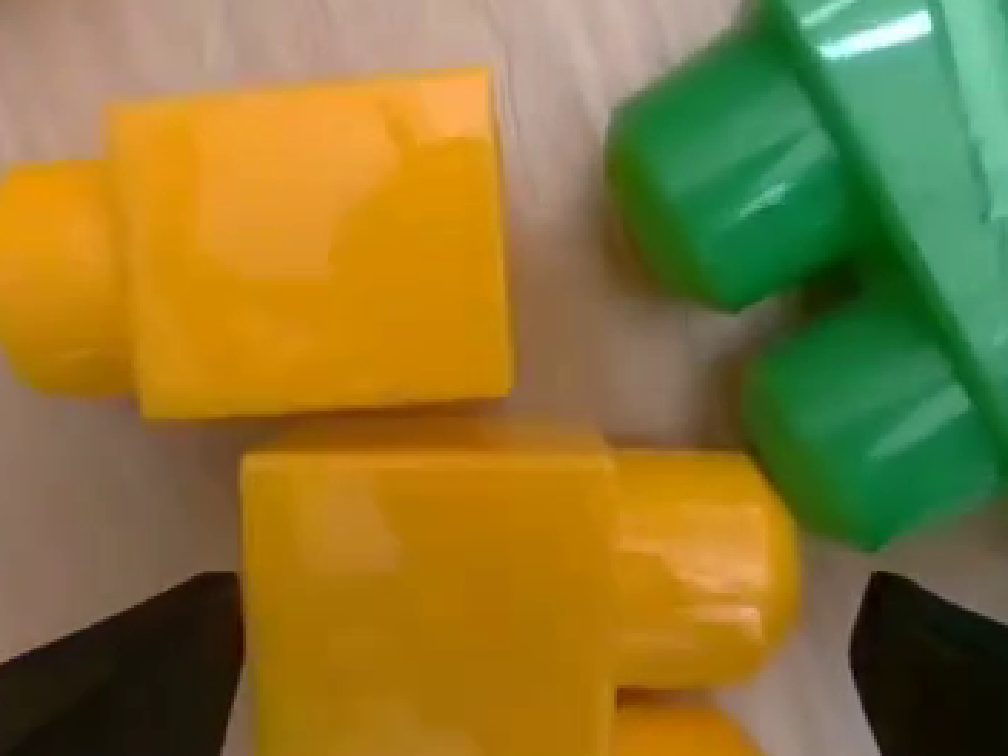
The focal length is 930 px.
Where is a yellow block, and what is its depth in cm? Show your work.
Pixel: (241, 272)
Opposite edges: (225, 94), (252, 413)
Span in the image = sqrt((252 - 225)^2 + (413 - 94)^2) = 320 px
Physical span ≈ 3.2 cm
Depth = focal length * physical span / span in the image = 930 * 3.2 / 320 = 9.3 cm
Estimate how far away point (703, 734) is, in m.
0.113
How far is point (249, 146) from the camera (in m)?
0.093
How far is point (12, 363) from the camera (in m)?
0.104
